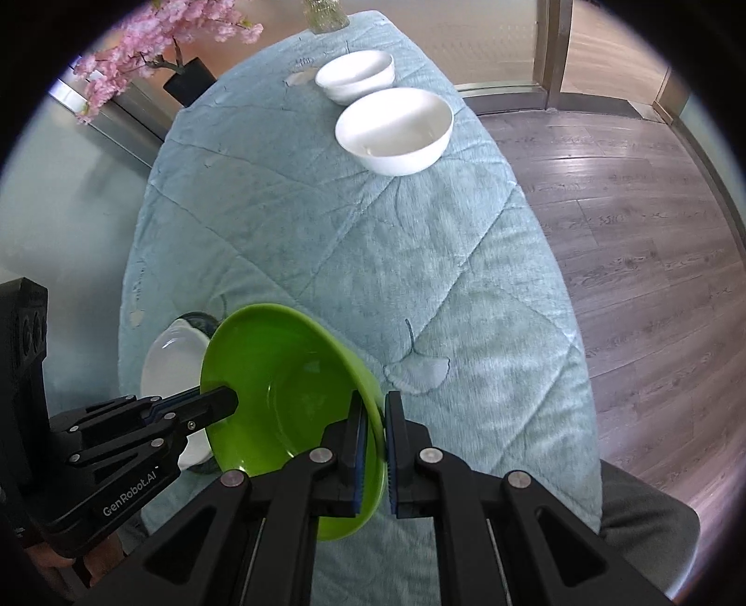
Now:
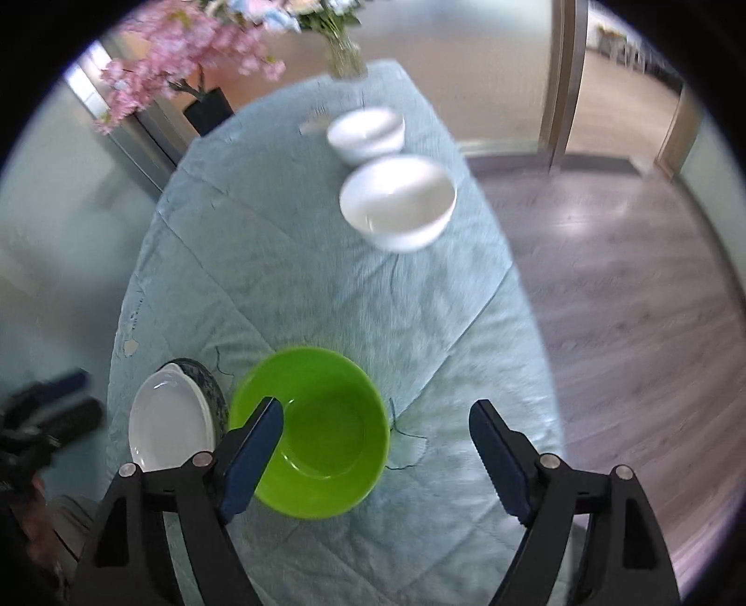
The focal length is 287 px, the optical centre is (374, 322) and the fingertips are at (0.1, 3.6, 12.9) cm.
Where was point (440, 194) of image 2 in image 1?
[437, 117]
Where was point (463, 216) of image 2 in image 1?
[462, 139]
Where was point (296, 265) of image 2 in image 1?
[297, 201]
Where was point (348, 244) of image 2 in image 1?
[348, 175]
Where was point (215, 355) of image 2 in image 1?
[222, 303]
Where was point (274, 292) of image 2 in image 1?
[277, 231]
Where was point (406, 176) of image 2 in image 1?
[401, 105]
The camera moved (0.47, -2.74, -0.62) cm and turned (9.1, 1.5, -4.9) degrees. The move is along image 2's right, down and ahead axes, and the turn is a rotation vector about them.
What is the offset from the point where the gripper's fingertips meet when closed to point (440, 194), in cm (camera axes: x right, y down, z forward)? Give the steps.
Same point in image 1: (437, 117)
Lens distortion: too large to triangulate
Estimated depth ≈ 26.4 cm
Right of the camera ≈ 6.7 cm
Down from the camera ≈ -13.0 cm
From the fingertips = (right, down, depth) − fingertips = (6.7, -13.0, 26.4) − (0.1, 3.6, 12.9) = (6.6, -16.6, 13.5) cm
Between the fingers? no
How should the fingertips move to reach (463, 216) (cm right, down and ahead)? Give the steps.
Same point in image 1: (462, 139)
Lens distortion: too large to triangulate
Estimated depth ≈ 28.1 cm
Right of the camera ≈ 9.5 cm
Down from the camera ≈ -11.4 cm
From the fingertips = (right, down, depth) − fingertips = (9.5, -11.4, 28.1) − (0.1, 3.6, 12.9) = (9.4, -15.0, 15.2) cm
Between the fingers? no
